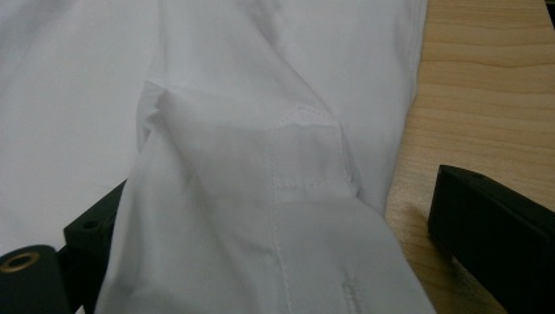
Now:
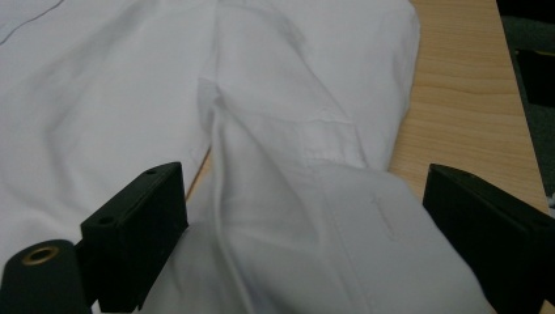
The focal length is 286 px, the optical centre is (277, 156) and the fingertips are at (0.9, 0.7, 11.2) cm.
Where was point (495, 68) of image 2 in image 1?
[530, 30]
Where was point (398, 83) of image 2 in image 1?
[401, 59]
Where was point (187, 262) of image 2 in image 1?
out of view
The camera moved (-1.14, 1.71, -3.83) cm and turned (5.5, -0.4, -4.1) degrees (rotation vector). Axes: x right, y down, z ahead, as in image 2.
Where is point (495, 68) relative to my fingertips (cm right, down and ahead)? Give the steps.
Match in image 1: (530, 30)
Lens distortion: small
Without the rotation = (530, 30) rotated by (-5.5, 0.4, 4.1) degrees = (532, 79)
Parallax in x = 532 − 495 = 37 px
Pixels from centre = 532 − 277 = 255 px
Depth = (focal length × move right − pixels from centre × move ahead) ÷ parallax = (286 × (-1.14) − 255 × (-3.83)) ÷ 37 = (-326.04 − (-976.65)) ÷ 37 = 650.61 ÷ 37 = 17.6 cm
Right of the camera ≈ 13.6 cm
Down from the camera ≈ -5.5 cm
Offset = (right, down, depth) − fingertips = (13.6, -5.5, 17.6) − (0.9, 0.7, 11.2) = (12.7, -6.2, 6.4) cm
Would closing now pinch that exact spot? no
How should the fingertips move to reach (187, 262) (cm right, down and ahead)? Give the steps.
Match in image 1: out of view, so can't triangulate
Depth ≈ 9.9 cm
Right of the camera = (x − centre x) × depth ÷ focal length = (187 − 277) × 9.9 ÷ 286 = -3.1 cm
Down from the camera = (y − centre y) × depth ÷ focal length = (262 − 156) × 9.9 ÷ 286 = 3.7 cm
Offset = (right, down, depth) − fingertips = (-3.1, 3.7, 9.9) − (0.9, 0.7, 11.2) = (-4.0, 3.0, -1.3) cm
Would closing now pinch that exact spot? no
